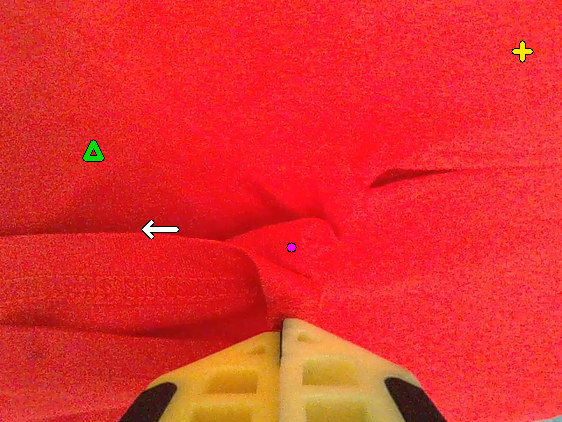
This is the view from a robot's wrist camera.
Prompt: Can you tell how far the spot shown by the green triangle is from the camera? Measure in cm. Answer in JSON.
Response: {"answer_cm": 11.2}

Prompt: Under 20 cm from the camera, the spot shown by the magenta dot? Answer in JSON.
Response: {"answer": true}

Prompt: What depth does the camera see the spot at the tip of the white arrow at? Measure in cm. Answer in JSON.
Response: {"answer_cm": 12.3}

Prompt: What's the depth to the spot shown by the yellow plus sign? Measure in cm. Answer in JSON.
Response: {"answer_cm": 12.5}

